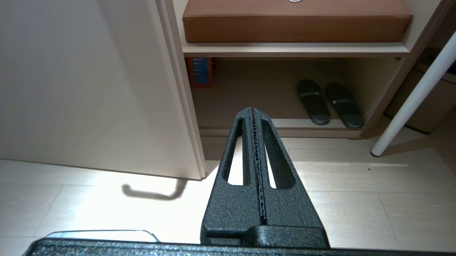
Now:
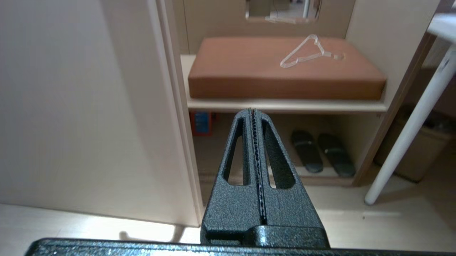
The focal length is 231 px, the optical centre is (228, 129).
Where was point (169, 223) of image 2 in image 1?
[171, 177]
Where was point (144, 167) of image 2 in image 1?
[139, 119]
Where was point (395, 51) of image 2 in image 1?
out of view
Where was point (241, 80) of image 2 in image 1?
[242, 20]
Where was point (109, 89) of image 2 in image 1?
[87, 28]
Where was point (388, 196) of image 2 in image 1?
[396, 147]
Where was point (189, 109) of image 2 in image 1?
[185, 55]
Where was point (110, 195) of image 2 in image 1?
[108, 150]
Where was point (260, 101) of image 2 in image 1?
[265, 45]
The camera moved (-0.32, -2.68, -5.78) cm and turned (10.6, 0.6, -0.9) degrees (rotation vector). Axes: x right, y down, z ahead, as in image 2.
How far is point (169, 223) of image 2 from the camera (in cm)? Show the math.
Same point in image 1: (171, 177)
Lens distortion: small
Without the rotation = (171, 177) rotated by (-10.6, -0.6, 0.9) degrees = (164, 223)
Parallax in x = 164 - 169 = -5 px, too small to triangulate
Depth ≈ 91.3 cm
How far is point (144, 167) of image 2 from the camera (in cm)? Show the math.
Same point in image 1: (139, 119)
Lens distortion: small
Without the rotation = (139, 119) rotated by (-10.6, -0.6, 0.9) degrees = (135, 161)
Parallax in x = 135 - 144 = -9 px, too small to triangulate
Depth ≈ 71.8 cm
